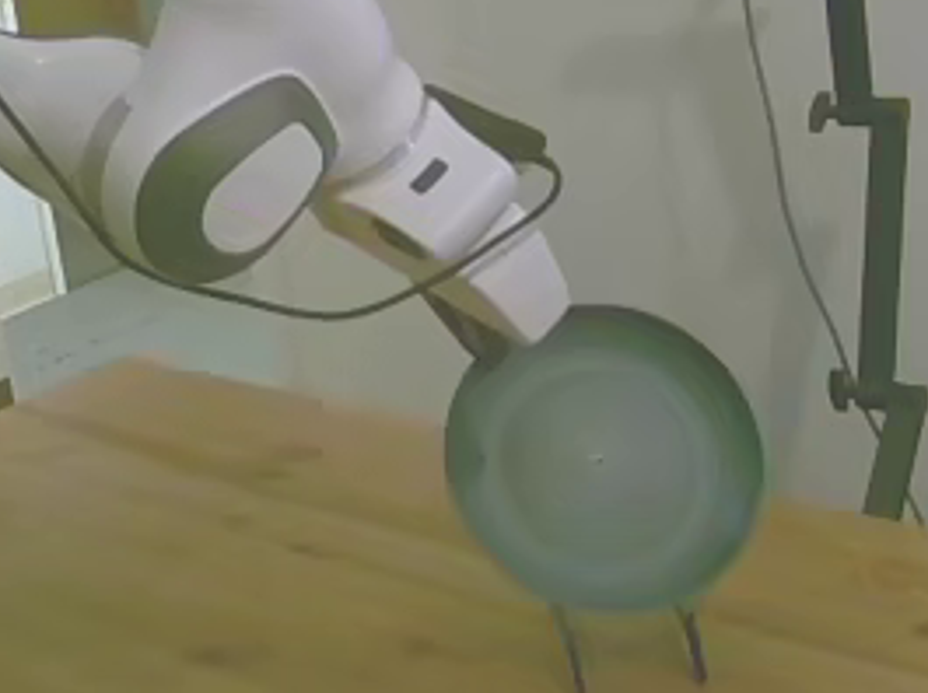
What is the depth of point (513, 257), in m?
0.694
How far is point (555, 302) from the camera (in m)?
0.717
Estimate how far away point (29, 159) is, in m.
0.690
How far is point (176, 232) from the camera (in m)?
0.618
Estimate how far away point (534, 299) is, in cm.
70.7
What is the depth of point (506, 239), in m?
0.693
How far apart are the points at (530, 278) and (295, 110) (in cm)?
16.1
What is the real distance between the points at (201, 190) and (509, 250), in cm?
17.2
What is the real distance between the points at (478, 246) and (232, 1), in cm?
18.0
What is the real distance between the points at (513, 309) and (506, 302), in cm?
0.7
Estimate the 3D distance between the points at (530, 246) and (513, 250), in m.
0.010
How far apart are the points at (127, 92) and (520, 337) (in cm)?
23.9
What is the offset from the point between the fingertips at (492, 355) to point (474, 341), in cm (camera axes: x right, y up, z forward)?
-1.5, 1.3, -3.7
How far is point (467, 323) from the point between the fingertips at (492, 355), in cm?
6.1
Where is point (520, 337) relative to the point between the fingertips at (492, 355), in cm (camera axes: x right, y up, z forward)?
-0.4, 2.6, -14.9
